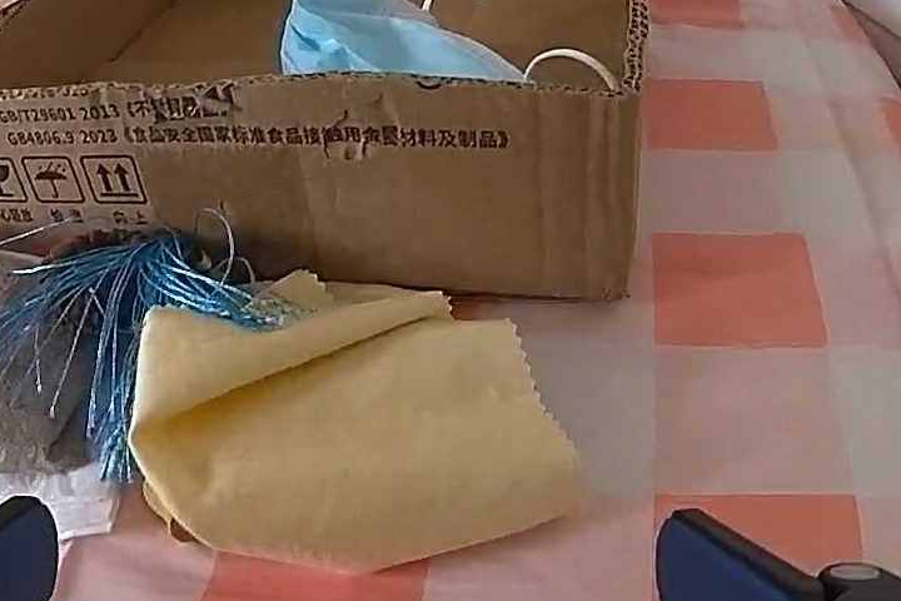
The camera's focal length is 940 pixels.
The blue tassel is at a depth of 27 centimetres.
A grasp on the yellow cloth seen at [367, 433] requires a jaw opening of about 11 centimetres.
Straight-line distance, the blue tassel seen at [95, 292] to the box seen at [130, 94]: 6 centimetres.
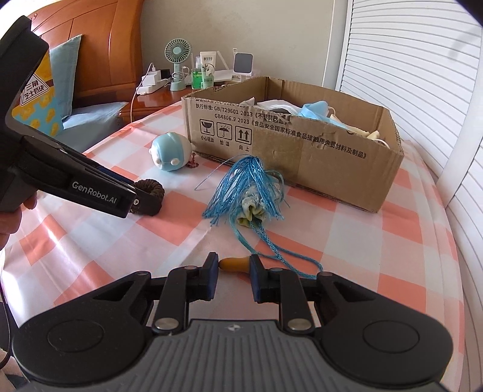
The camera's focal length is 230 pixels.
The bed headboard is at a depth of 66 centimetres.
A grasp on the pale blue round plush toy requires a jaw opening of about 5 centimetres.
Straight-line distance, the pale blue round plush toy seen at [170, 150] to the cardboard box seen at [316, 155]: 16 centimetres.
